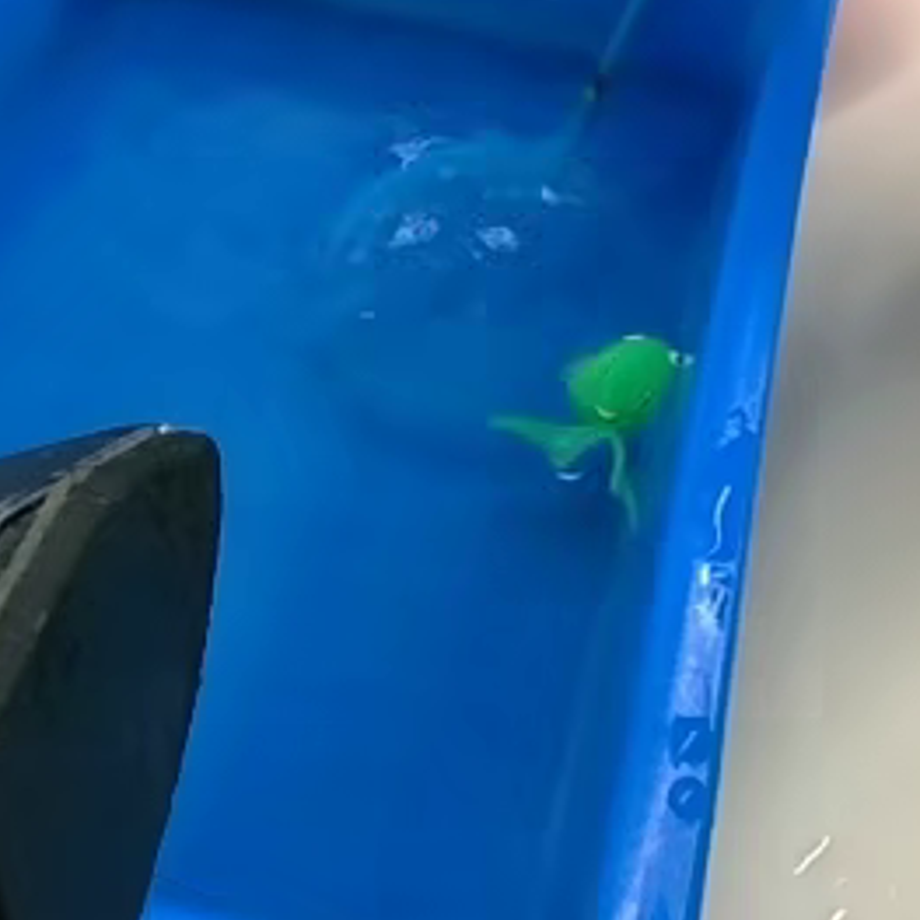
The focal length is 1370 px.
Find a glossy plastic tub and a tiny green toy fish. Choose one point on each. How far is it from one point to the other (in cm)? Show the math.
Glossy plastic tub: pixel (64, 103), depth ~ 31.0 cm
Tiny green toy fish: pixel (617, 390), depth ~ 25.0 cm
Difference across the image ~ 14.4 cm
Depth difference = 31.0 - 25.0 = 6.0 cm
Straight-line distance = sqrt(difference across the image**2 + depth difference**2) = sqrt(14.4**2 + 6.0**2) = 15.6 cm
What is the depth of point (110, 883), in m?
0.074
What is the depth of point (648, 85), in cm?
32.4
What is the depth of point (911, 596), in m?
0.260
